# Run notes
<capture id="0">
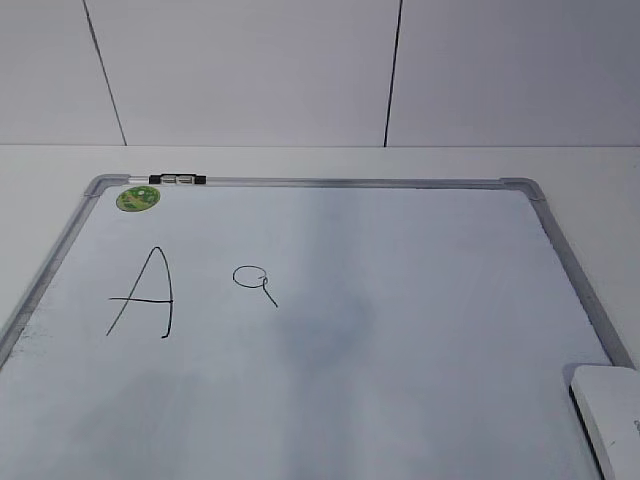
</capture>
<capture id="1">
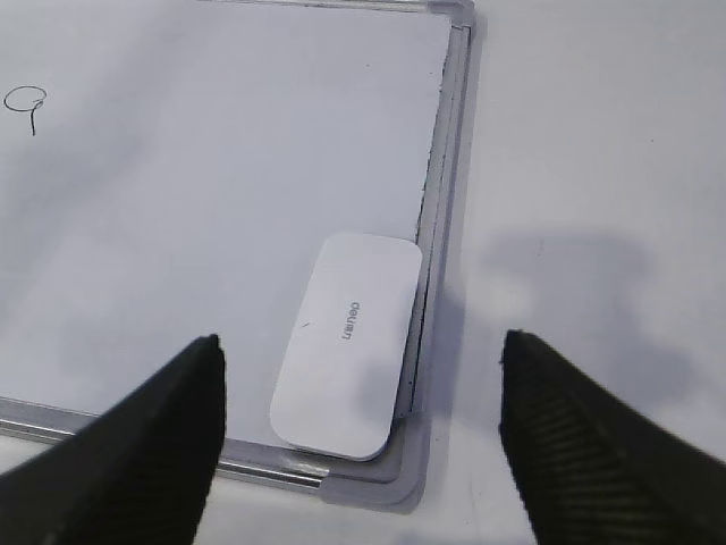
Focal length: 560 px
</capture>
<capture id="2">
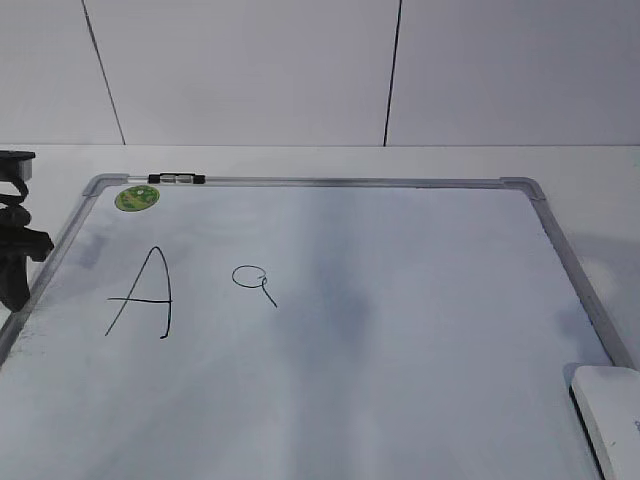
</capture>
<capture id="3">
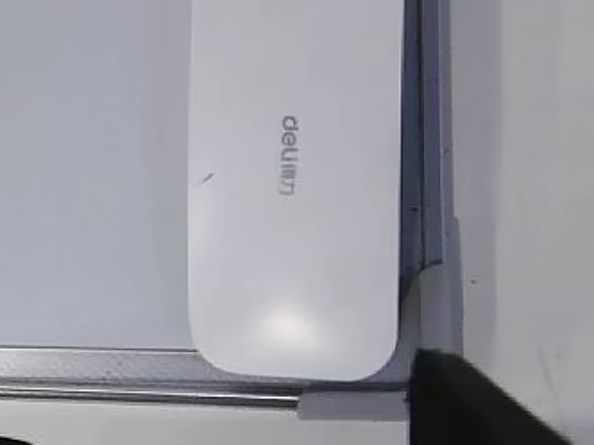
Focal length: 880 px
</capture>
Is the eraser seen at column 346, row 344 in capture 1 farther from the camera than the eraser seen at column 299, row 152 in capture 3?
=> yes
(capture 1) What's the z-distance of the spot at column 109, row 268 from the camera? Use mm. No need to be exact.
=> 398
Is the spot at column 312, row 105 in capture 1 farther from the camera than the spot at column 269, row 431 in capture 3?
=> yes
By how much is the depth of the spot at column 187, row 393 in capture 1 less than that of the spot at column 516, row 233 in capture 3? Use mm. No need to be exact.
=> 215
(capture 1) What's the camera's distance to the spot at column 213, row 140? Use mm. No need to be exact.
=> 466
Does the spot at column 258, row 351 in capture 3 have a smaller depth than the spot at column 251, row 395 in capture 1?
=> yes
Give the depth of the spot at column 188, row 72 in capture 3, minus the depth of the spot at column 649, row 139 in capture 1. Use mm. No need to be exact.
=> -145
